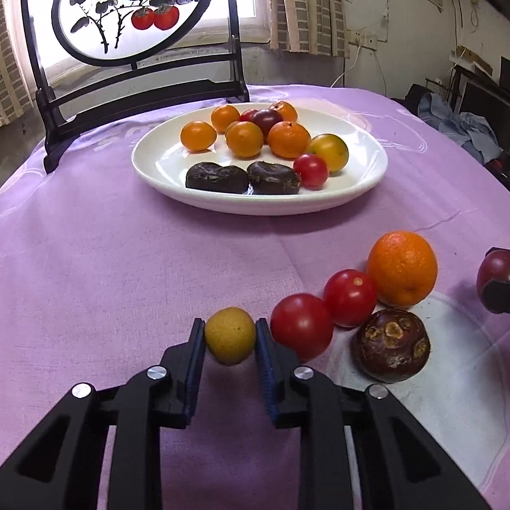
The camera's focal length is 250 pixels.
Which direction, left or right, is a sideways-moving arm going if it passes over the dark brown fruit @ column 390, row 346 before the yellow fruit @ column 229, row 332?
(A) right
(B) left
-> (B) left
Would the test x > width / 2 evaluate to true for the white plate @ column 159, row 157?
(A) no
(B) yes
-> (A) no
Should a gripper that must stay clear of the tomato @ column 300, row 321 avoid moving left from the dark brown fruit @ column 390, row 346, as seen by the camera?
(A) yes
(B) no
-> (A) yes
